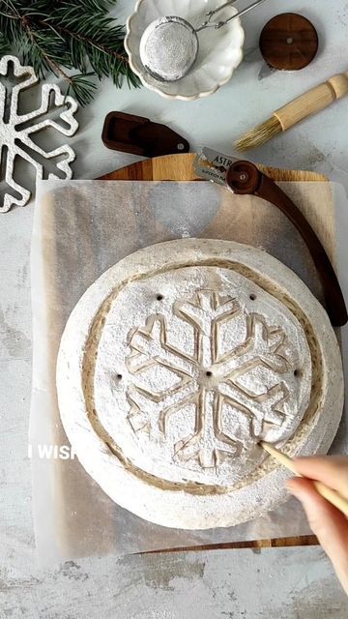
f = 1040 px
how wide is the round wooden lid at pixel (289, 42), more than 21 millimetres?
yes
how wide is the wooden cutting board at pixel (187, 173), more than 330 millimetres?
no
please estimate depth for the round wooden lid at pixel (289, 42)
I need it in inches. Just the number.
33.4
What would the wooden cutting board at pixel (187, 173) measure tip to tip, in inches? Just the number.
12.3
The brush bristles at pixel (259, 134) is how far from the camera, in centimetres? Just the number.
83.5
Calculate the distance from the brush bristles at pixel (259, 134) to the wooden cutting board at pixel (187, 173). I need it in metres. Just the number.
0.069
